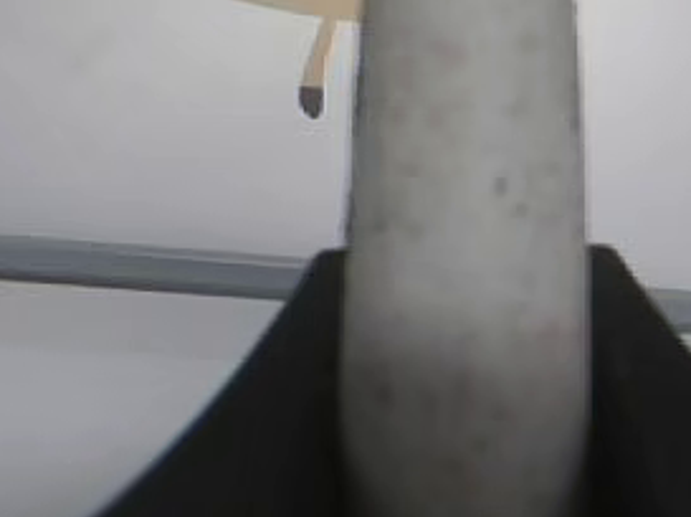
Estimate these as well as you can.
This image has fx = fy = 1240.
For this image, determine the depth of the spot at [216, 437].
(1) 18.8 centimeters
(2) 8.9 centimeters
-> 2
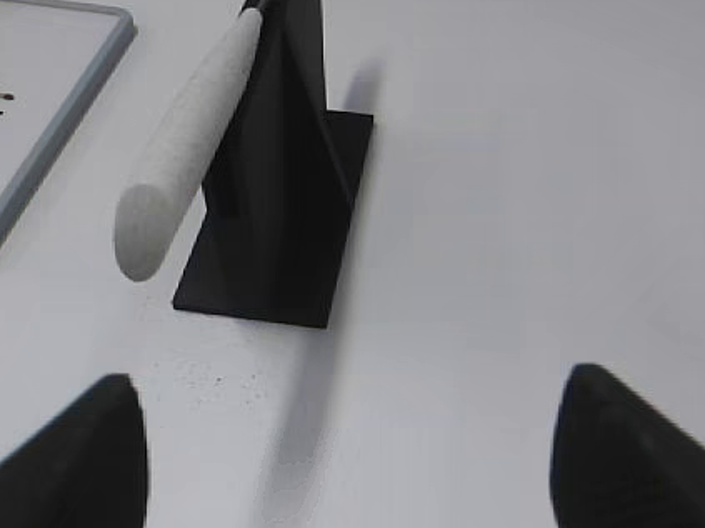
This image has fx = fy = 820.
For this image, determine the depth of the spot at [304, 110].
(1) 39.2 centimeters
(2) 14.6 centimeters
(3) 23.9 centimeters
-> 1
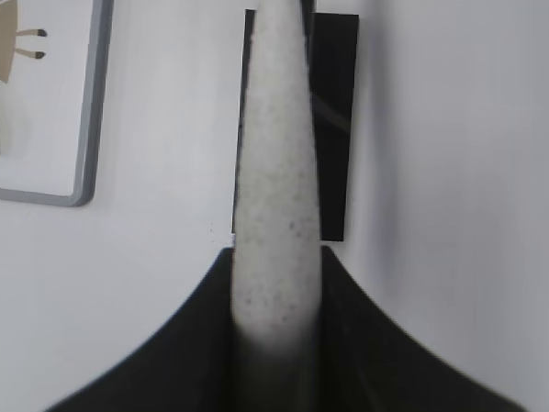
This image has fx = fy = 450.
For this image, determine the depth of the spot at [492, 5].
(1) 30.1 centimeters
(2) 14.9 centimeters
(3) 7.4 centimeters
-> 1
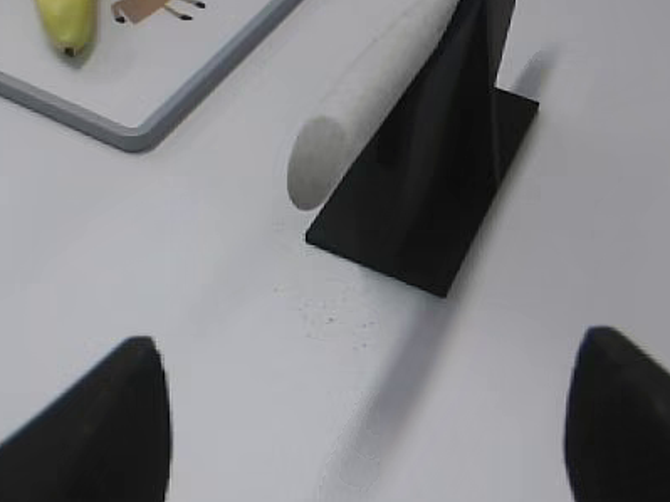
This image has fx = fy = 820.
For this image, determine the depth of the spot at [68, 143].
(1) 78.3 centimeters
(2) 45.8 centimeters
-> 2
